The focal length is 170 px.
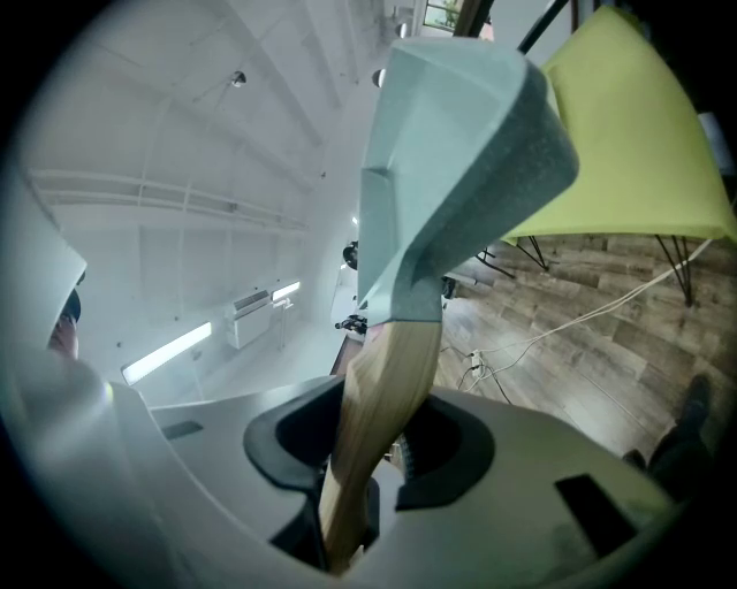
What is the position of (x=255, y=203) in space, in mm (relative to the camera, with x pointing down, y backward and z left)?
(-1745, -2845, 2260)

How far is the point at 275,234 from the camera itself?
379.9 centimetres

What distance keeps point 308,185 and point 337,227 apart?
1541 mm

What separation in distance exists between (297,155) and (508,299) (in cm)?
506.0

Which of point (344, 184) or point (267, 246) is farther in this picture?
point (344, 184)

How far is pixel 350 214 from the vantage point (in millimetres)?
5065

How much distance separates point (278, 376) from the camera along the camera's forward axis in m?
3.533

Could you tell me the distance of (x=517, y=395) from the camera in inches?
33.82

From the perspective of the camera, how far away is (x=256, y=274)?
11.416 feet

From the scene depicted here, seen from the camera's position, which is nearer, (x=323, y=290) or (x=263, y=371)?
(x=263, y=371)

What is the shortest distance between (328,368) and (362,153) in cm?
626.4

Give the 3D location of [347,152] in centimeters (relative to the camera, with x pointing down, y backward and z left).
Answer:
(-410.7, -430.1, 66.4)

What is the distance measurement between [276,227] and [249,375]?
11.196 ft

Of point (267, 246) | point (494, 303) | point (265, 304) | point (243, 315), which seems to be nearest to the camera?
point (494, 303)

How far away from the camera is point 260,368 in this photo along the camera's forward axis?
3.503m

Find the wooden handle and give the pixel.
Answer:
[386,387]

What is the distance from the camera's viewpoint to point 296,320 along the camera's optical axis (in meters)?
5.803

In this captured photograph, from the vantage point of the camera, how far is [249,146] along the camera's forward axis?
2.135 meters
